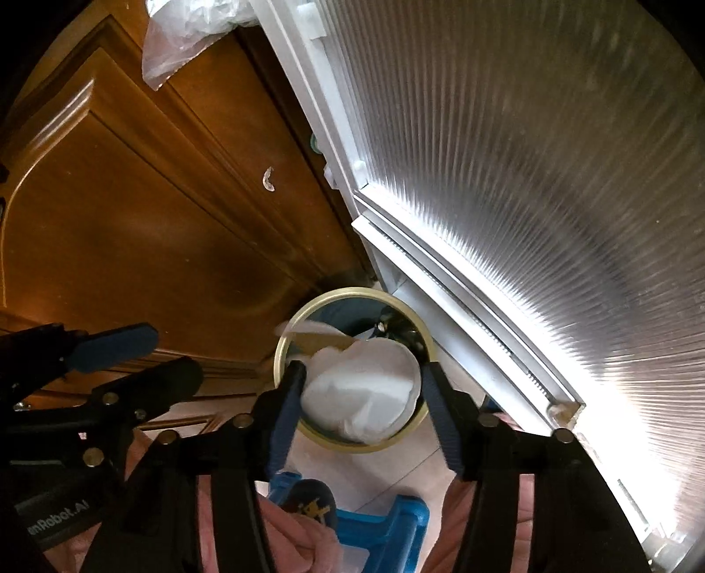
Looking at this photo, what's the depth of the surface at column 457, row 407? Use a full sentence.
From the lens, the surface at column 457, row 407 is about 3.3 inches away.
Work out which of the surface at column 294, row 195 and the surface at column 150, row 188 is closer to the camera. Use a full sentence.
Between the surface at column 294, row 195 and the surface at column 150, row 188, the one that comes first in depth is the surface at column 150, row 188.
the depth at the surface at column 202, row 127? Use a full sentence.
The distance between the lens and the surface at column 202, row 127 is 4.9 inches.
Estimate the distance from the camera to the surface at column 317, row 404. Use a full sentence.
The surface at column 317, row 404 has a depth from the camera of 3.9 inches.
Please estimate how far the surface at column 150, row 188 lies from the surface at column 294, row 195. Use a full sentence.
The estimated distance from the surface at column 294, row 195 to the surface at column 150, row 188 is 5.3 inches.
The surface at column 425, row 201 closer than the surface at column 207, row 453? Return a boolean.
False
